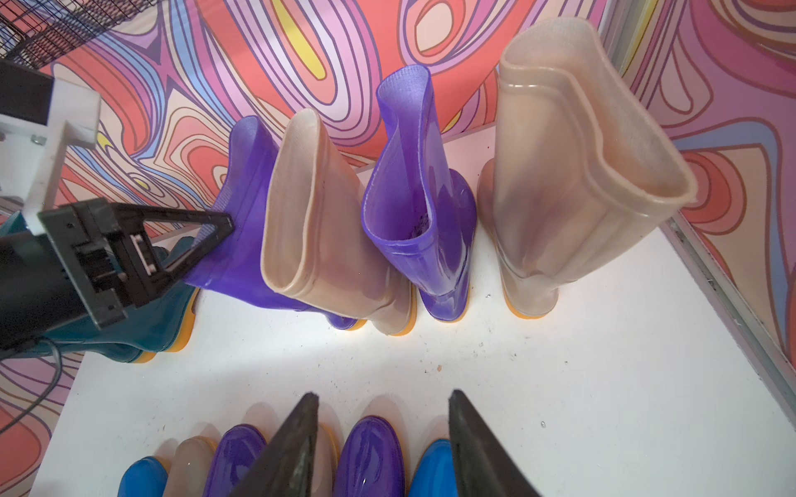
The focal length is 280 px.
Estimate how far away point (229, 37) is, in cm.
42.0
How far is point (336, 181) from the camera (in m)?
0.246
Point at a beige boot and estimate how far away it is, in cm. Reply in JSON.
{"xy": [587, 177], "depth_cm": 15.8}
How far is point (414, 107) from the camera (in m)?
0.218
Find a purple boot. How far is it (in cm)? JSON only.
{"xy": [225, 273], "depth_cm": 23.6}
